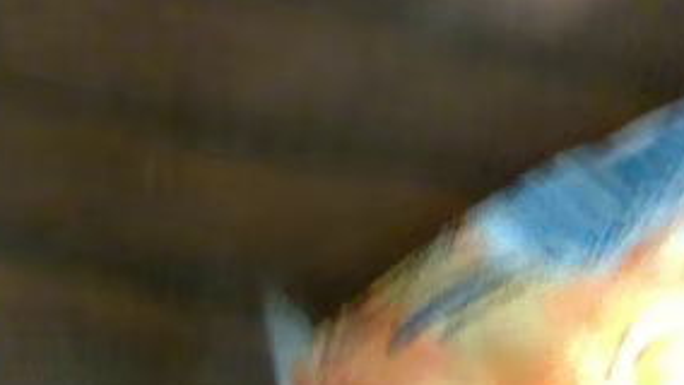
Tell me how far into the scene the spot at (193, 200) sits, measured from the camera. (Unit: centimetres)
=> approx. 9 cm
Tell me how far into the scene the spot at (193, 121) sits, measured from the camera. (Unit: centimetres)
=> approx. 9 cm
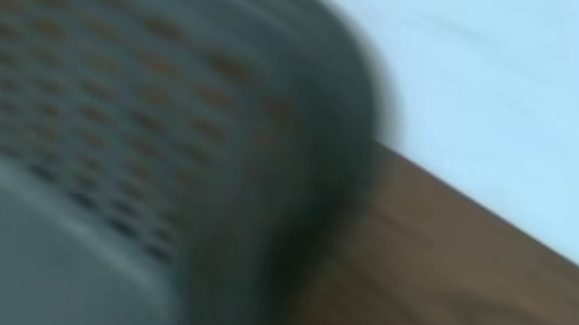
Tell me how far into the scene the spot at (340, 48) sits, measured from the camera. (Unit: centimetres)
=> approx. 27 cm
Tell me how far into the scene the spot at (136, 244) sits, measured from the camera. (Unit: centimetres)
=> approx. 44 cm
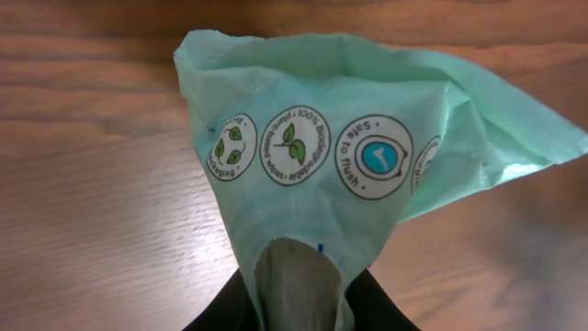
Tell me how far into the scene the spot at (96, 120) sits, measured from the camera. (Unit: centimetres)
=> approx. 14 cm
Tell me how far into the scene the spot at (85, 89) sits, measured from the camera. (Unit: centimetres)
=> approx. 14 cm
